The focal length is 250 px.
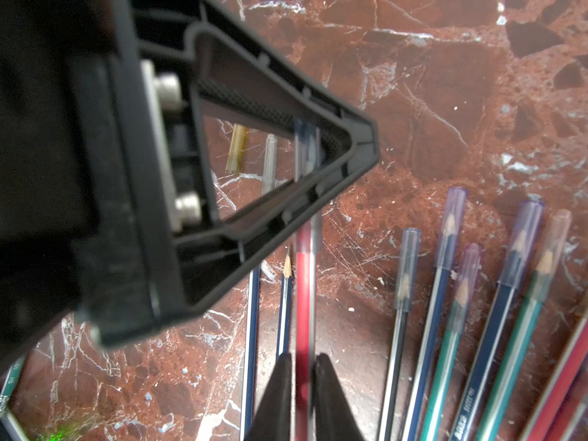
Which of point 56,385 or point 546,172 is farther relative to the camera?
point 56,385

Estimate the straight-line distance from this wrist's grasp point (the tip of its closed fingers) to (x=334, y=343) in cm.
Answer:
7.0

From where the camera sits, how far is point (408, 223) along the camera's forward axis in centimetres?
15.6

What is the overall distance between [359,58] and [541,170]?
13.5 cm

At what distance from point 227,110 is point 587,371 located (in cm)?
19.4

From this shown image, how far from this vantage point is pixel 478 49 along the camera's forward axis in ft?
0.526

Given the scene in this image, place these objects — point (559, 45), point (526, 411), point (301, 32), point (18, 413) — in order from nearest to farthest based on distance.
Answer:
point (526, 411)
point (559, 45)
point (301, 32)
point (18, 413)

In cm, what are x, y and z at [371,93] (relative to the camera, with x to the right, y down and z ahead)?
(5.6, -8.5, 17.8)

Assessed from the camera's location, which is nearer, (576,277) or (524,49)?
(576,277)

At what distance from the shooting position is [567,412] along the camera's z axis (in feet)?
0.372

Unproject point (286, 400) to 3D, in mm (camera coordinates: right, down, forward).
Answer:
(-2, 47, 70)

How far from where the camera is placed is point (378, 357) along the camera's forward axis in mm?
148

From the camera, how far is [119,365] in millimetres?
205

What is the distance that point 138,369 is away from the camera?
0.198 m

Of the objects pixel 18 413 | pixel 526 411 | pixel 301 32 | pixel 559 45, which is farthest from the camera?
pixel 18 413

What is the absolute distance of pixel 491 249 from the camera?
139 millimetres

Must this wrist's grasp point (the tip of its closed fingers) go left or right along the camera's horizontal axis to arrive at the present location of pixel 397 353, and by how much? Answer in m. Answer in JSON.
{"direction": "right", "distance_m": 0.055}

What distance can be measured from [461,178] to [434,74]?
71 millimetres

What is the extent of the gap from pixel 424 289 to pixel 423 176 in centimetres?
6.6

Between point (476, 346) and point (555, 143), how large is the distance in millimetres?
118

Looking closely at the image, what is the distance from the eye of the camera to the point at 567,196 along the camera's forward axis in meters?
0.133

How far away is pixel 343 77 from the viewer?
18.7 cm

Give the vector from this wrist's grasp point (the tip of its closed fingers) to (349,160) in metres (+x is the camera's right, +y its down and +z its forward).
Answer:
(0.014, -0.069, -0.016)

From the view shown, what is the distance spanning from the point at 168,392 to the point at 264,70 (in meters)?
0.218

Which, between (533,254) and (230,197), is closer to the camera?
(533,254)

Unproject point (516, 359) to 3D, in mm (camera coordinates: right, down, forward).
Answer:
(113, 66, 122)

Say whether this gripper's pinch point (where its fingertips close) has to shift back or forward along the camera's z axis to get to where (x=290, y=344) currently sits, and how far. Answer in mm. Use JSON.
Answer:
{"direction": "forward", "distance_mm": 71}
